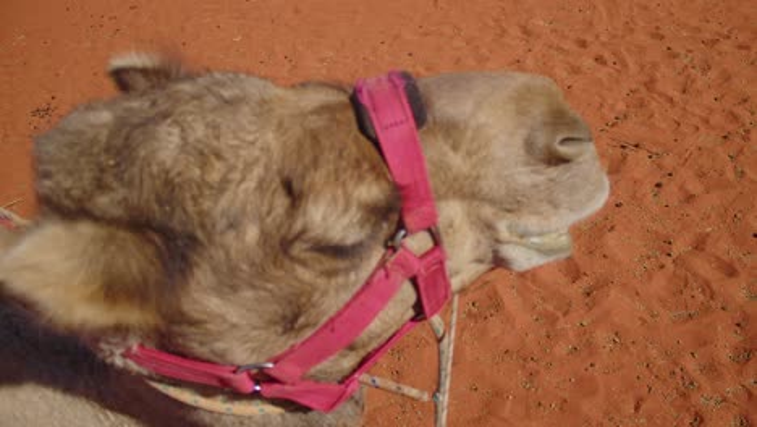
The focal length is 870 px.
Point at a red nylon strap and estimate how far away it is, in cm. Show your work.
Pixel: (400, 146)
Endpoints: (379, 78), (426, 228)
Apparent size = √((426 − 379)² + (228 − 78)²) = 157 px
True size ≈ 13.0 cm
Distance from the camera = focal length × true size ÷ apparent size = 870 × 13.0 ÷ 157 = 72.0 cm
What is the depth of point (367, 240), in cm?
72.0
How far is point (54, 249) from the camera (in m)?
0.636
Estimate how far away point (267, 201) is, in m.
0.679
